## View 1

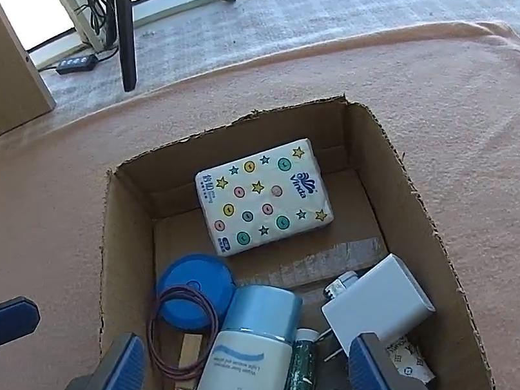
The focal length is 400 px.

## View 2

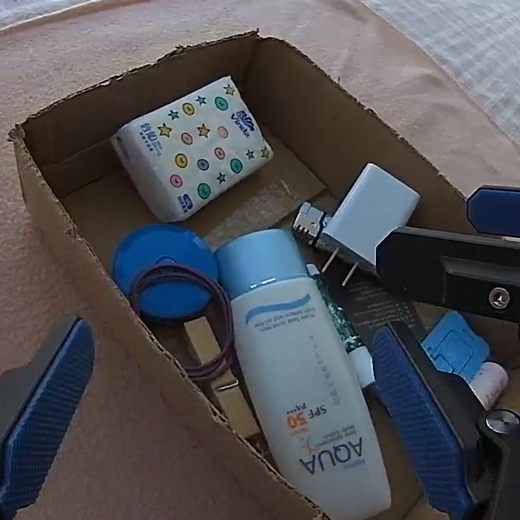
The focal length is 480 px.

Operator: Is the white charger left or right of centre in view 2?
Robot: Right.
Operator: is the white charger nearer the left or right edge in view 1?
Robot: Right.
